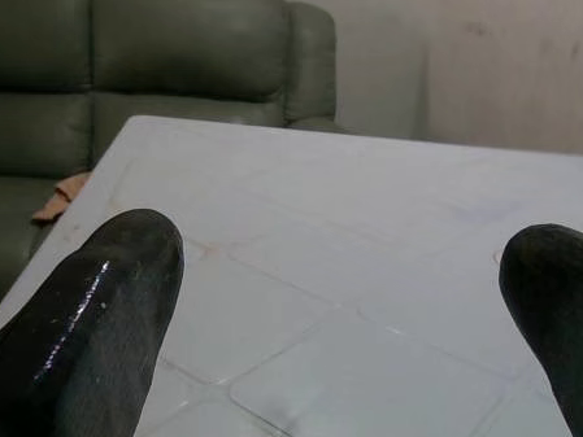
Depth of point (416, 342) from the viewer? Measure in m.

0.333 m

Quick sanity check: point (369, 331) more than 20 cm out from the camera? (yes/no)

Yes

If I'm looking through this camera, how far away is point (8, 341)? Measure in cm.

6.4 cm

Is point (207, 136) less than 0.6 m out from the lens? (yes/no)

No

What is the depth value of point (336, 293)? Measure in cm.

37.7 cm

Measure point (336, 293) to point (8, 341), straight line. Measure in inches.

12.7 in

